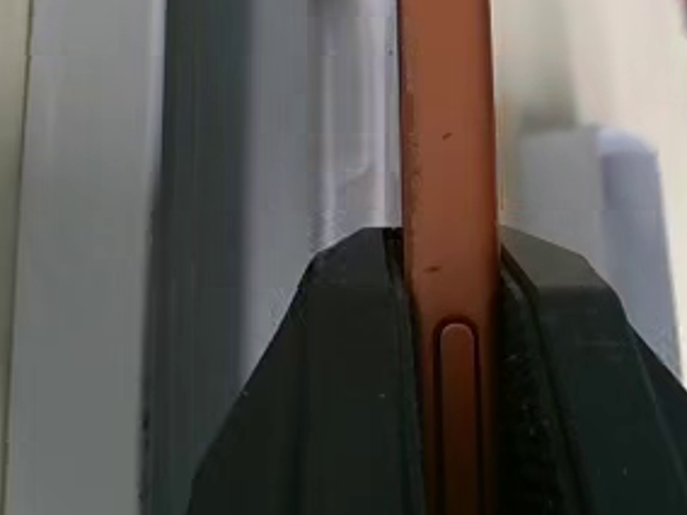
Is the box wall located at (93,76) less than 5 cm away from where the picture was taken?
no
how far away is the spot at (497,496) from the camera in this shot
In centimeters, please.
Its depth is about 7.5 cm.
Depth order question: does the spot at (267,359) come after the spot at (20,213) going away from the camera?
no
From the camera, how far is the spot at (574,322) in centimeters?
7.2 cm or so.
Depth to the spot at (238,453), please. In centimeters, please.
6.6 cm from the camera.
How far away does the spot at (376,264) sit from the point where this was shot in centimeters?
8.1 cm from the camera.
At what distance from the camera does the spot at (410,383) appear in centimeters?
About 6.7 cm.
